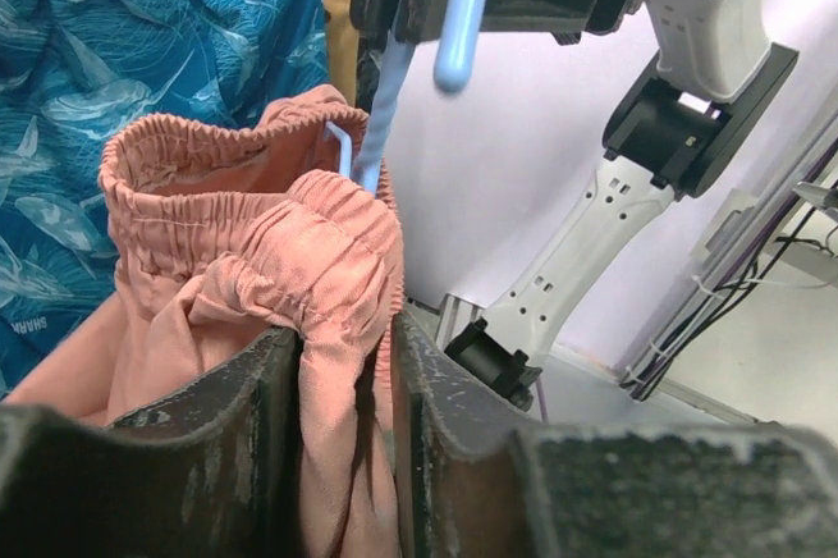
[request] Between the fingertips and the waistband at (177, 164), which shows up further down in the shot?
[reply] The fingertips.
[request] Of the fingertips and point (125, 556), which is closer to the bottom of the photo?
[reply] Point (125, 556).
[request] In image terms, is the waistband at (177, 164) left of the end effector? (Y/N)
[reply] Y.
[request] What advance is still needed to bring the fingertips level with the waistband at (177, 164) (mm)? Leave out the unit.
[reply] 48
